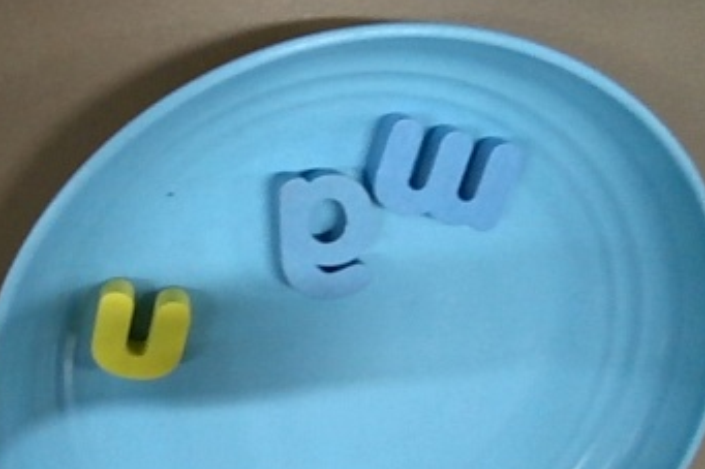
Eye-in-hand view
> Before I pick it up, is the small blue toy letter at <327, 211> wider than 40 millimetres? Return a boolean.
false
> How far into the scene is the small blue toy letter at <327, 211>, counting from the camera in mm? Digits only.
202
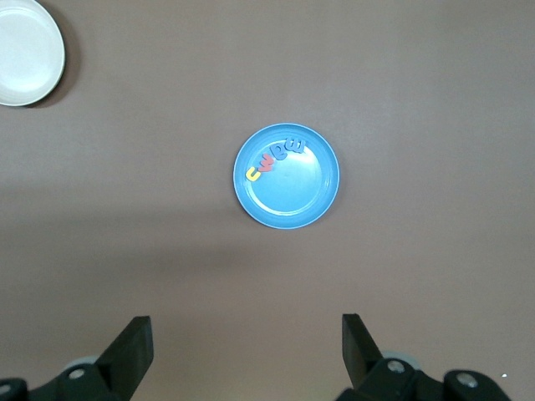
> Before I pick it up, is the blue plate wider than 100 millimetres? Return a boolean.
true
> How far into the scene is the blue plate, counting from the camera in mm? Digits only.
619
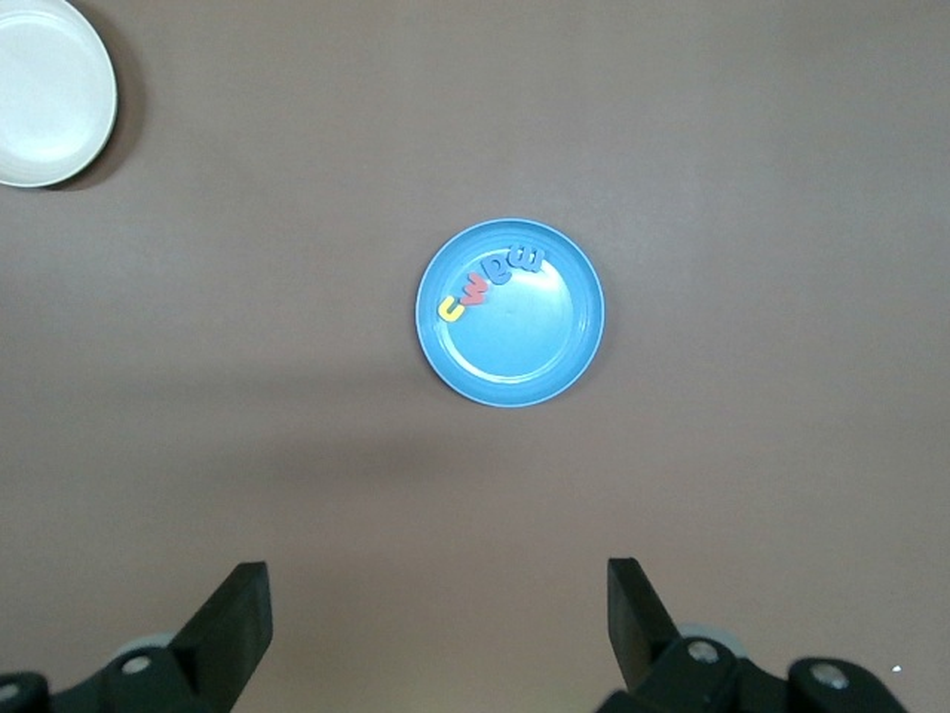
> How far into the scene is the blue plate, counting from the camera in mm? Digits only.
619
